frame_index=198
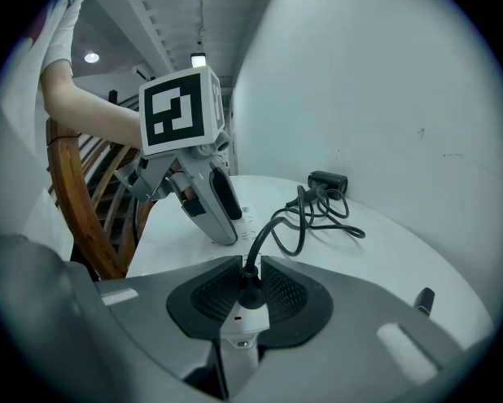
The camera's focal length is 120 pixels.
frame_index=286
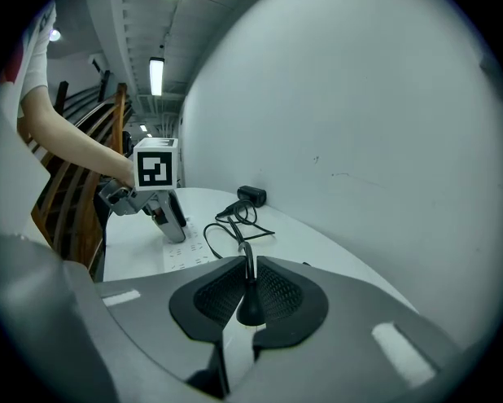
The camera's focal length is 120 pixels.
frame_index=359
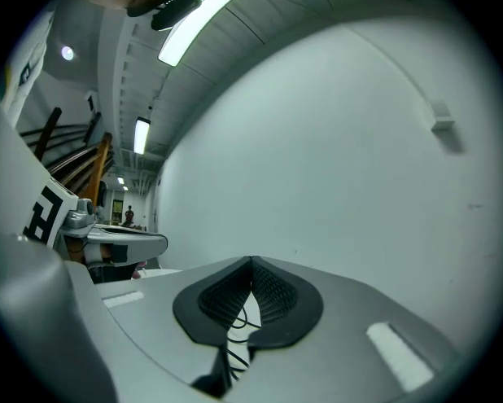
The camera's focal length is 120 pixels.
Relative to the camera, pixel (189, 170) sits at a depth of 45 inches.
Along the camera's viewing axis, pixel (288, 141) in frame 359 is 17 inches out.
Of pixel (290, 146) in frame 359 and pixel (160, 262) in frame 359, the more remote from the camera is pixel (160, 262) in frame 359.
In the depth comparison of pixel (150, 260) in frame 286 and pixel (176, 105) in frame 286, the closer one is pixel (150, 260) in frame 286.
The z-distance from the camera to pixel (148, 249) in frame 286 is 9 inches.
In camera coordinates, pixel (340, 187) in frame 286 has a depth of 11 inches.
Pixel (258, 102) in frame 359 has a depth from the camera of 22 inches.
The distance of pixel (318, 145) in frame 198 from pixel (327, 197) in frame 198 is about 10 inches.
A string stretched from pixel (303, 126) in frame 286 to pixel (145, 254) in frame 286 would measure 21 inches.
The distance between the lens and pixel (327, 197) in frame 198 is 12 inches.
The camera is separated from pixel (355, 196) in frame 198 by 12 inches.
